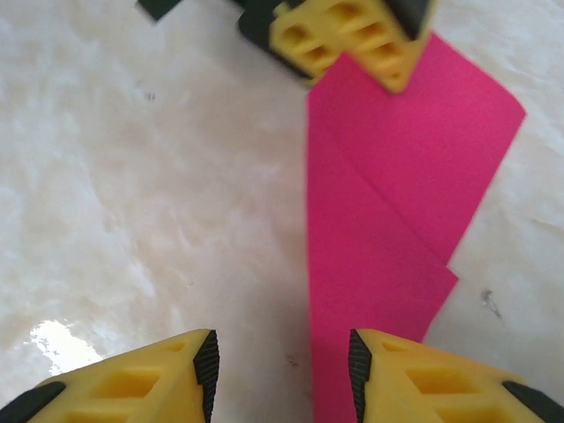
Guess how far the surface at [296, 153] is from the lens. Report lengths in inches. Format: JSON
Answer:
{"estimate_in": 6.4}
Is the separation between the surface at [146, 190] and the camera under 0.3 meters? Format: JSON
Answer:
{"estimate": true}
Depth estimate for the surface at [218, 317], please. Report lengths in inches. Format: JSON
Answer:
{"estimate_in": 5.5}
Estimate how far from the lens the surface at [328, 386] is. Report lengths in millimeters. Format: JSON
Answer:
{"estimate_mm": 132}
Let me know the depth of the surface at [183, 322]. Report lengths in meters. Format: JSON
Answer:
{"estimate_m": 0.138}
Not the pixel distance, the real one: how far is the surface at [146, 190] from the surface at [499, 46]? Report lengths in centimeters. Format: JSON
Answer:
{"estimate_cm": 19.6}
